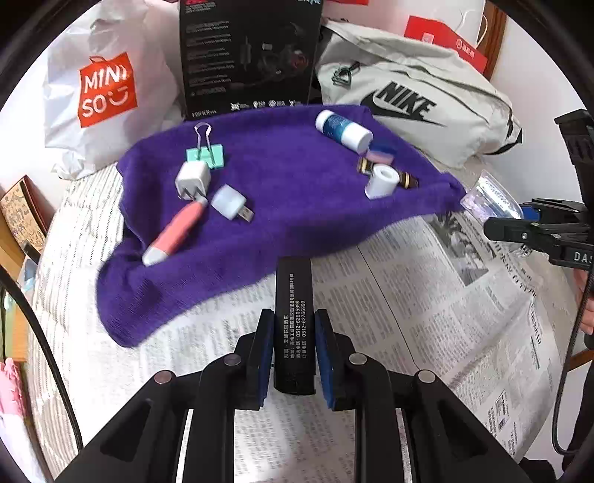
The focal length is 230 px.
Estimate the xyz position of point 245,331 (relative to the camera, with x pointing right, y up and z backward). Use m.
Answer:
(-0.032, -0.049, -0.145)

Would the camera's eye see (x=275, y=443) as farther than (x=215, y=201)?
No

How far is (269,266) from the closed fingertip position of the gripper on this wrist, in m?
0.045

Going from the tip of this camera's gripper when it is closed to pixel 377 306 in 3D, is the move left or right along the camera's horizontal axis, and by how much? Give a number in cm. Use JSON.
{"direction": "right", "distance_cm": 6.4}

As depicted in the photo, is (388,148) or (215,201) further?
(388,148)

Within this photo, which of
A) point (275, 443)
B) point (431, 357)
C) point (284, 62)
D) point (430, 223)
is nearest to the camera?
point (275, 443)

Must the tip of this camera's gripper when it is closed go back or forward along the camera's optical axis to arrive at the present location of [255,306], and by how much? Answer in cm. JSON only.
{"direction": "forward", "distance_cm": 2.5}

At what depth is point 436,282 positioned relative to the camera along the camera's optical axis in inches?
7.02

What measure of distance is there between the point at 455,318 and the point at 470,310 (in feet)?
0.080

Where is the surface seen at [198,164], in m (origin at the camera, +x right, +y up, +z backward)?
(-0.090, 0.088, -0.190)

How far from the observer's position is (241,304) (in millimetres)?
155

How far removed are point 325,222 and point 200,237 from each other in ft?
0.330

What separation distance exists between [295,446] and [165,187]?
253 millimetres

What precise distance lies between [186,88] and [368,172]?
0.954 feet

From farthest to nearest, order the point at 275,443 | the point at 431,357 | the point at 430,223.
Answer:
the point at 430,223 > the point at 431,357 > the point at 275,443

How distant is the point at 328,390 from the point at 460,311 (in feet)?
0.547

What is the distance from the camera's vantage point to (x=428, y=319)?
0.158 m

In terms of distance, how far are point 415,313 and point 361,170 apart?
16.4 cm

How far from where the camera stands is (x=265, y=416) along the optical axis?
113mm

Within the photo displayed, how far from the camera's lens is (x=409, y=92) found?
0.819 ft

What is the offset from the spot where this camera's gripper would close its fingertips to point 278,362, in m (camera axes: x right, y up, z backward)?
(-0.007, -0.015, 0.030)

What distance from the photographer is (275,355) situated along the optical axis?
0.335ft

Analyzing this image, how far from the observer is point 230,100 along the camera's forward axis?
289 millimetres

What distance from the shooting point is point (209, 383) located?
0.062m

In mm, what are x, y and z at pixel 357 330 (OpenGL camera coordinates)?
(45, -51, -152)

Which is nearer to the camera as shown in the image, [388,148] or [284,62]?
[388,148]

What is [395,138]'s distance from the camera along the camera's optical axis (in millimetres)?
256
